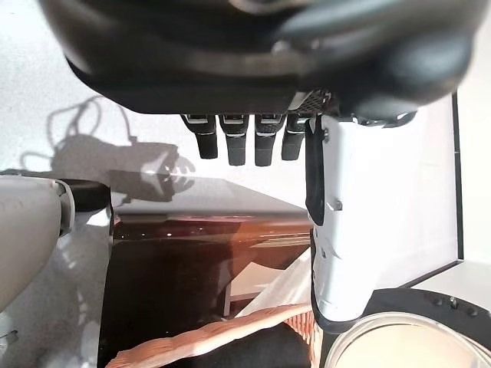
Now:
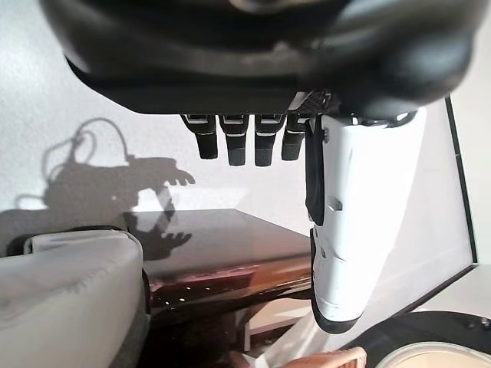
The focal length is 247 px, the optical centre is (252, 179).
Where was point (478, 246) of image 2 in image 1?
[464, 242]
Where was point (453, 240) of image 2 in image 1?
[440, 233]
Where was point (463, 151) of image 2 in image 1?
[462, 147]
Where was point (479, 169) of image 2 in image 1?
[475, 166]
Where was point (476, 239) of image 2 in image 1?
[463, 235]
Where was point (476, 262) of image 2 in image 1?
[461, 258]
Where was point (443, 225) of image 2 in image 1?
[431, 218]
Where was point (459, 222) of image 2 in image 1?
[448, 217]
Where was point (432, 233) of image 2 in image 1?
[420, 224]
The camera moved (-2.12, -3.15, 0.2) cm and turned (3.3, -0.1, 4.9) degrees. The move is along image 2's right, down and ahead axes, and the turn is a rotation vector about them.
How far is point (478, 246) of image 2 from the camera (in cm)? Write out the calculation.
Match in image 1: (464, 242)
Lens distortion: small
Corrected for the turn = (464, 242) rotated by (-3.3, 0.1, -4.9) degrees = (473, 239)
Shift in y = 239 - 246 = -7 px, too small to triangulate
Depth by eye ≈ 107.3 cm
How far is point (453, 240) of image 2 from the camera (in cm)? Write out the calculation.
Match in image 1: (440, 233)
Lens distortion: small
Corrected for the turn = (440, 233) rotated by (-3.3, 0.1, -4.9) degrees = (448, 232)
Shift in y = 232 - 240 = -8 px, too small to triangulate
Depth by eye ≈ 97.6 cm
